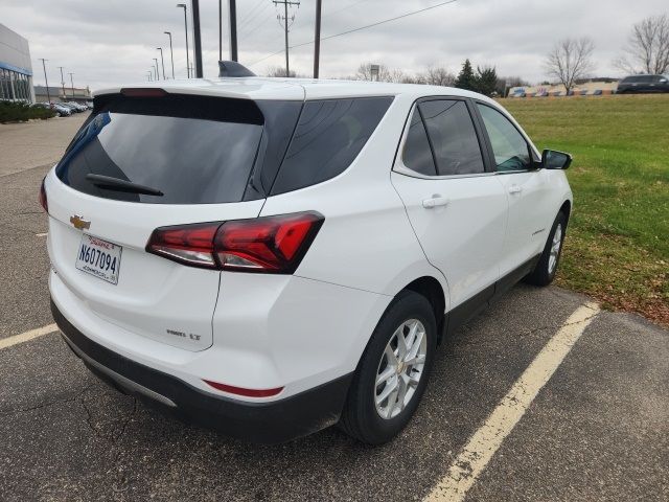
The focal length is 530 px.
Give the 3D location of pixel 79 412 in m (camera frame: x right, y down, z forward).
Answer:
(-1.35, 0.86, 2.80)

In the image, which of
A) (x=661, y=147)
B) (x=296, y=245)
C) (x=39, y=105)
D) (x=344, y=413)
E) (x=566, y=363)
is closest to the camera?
(x=296, y=245)

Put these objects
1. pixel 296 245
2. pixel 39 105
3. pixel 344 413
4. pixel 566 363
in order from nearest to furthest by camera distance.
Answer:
pixel 296 245, pixel 344 413, pixel 566 363, pixel 39 105

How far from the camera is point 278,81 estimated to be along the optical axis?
2.48 meters

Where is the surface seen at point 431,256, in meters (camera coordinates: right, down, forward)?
(0.46, 0.03, 2.53)

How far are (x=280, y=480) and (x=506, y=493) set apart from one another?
100cm

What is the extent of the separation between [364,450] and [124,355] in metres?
1.21

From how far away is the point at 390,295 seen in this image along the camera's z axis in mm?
2262

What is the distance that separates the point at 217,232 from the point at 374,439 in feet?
4.26

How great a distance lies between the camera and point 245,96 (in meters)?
2.03

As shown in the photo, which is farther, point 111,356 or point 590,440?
point 590,440

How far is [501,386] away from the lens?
3180mm

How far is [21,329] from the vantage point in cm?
372

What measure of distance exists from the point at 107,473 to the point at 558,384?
8.36 ft

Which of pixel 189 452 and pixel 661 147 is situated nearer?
pixel 189 452

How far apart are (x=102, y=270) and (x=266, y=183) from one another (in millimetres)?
832

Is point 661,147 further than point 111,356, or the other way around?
point 661,147

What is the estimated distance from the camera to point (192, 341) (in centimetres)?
193

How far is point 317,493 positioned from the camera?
229cm

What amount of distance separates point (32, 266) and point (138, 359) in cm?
372

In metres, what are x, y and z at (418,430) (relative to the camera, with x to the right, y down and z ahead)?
(0.44, 0.93, 2.73)

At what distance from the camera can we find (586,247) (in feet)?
20.0

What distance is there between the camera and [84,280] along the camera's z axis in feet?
7.56
